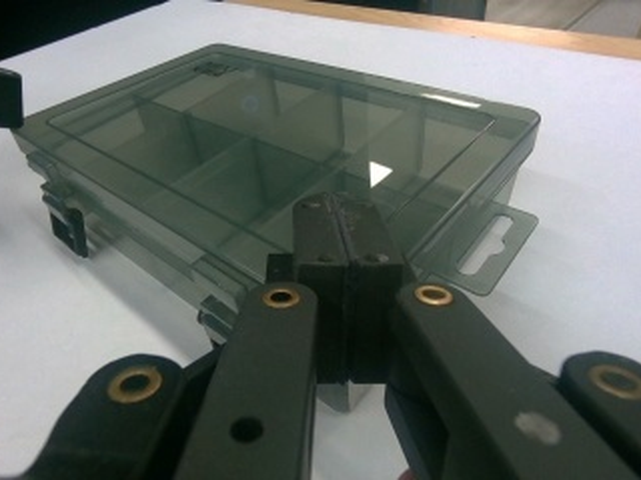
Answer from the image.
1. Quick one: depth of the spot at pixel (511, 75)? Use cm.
about 30.4 centimeters
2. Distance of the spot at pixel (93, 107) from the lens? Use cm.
about 22.2 centimeters
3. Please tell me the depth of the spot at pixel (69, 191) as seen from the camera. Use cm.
about 18.2 centimeters
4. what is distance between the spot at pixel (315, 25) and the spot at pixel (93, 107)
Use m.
about 0.271 meters
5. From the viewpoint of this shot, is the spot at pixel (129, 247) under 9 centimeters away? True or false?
false
